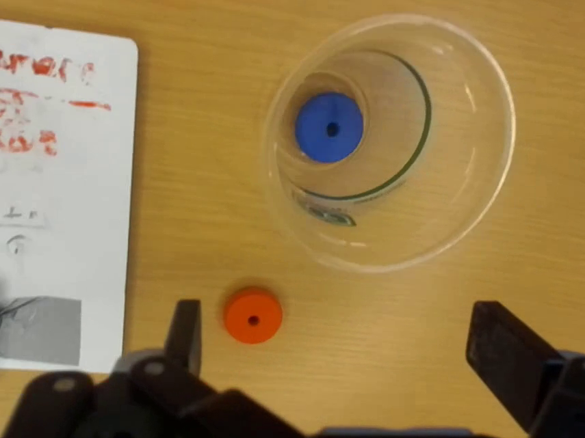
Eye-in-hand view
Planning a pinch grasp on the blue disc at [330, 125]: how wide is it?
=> 4 centimetres.
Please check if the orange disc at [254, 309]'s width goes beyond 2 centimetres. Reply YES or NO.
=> YES.
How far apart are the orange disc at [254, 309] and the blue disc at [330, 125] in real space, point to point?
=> 12 centimetres.
